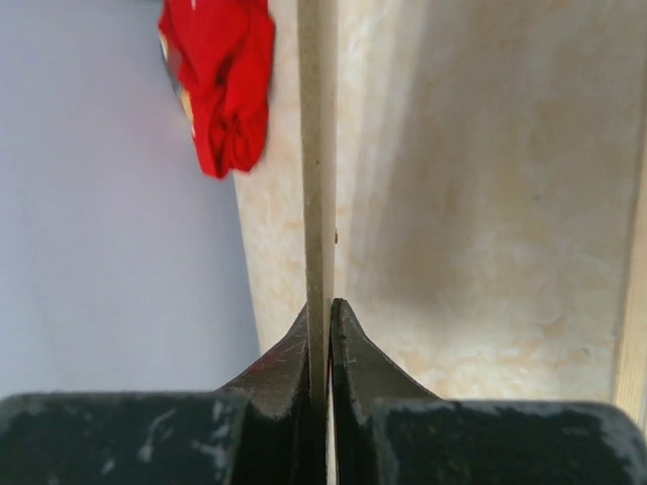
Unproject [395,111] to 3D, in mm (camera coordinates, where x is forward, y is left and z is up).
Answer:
(380, -63, 114)

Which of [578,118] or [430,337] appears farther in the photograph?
[430,337]

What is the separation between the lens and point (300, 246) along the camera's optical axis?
1.775ft

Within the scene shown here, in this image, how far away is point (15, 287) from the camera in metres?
0.546

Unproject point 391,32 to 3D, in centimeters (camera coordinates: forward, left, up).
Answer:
(36.8, -5.8, 17.8)

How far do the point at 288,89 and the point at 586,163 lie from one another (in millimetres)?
337

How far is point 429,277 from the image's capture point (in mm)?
385

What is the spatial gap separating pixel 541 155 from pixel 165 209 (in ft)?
1.720

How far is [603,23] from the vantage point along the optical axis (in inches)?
9.63

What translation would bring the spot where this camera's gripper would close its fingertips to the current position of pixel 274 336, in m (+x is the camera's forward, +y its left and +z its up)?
(0.494, 0.073, -0.117)

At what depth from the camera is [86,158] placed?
586 mm

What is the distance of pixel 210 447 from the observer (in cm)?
3.1

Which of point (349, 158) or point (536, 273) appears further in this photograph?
point (349, 158)

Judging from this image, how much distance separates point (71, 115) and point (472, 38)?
1.665 feet

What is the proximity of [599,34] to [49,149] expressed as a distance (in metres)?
0.597

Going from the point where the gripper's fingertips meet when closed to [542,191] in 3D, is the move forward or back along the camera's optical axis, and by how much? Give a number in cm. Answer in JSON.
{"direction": "forward", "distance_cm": 14.1}

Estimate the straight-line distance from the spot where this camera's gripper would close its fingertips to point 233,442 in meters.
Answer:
0.117

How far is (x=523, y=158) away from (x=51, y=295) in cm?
57.2

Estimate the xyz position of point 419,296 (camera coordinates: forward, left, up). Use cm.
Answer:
(40.0, -8.8, -5.0)

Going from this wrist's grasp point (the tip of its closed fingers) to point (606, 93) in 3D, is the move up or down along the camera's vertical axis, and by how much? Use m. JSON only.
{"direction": "up", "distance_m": 0.109}

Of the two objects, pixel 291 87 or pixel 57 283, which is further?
pixel 57 283

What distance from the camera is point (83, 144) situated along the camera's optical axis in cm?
58.3

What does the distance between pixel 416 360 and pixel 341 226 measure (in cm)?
15.8

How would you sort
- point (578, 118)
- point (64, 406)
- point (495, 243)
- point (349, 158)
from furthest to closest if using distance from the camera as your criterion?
point (349, 158) → point (495, 243) → point (578, 118) → point (64, 406)

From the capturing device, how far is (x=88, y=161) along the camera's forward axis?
588 millimetres

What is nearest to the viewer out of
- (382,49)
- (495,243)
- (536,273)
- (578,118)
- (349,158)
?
(578,118)

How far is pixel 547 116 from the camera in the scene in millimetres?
279
